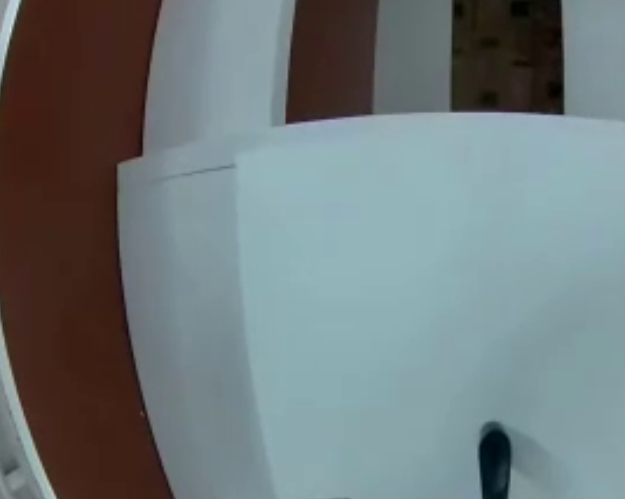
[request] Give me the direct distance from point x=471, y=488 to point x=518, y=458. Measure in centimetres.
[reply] It comes to 2.2 centimetres.
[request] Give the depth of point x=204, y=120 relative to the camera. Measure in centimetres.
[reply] 16.5 centimetres, roughly.
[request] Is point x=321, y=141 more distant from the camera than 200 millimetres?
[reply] no
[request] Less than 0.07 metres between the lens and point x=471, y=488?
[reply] no
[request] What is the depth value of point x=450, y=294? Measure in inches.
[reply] The camera is 4.2 inches from point x=450, y=294.
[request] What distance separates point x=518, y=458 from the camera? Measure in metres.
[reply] That's 0.093 metres.
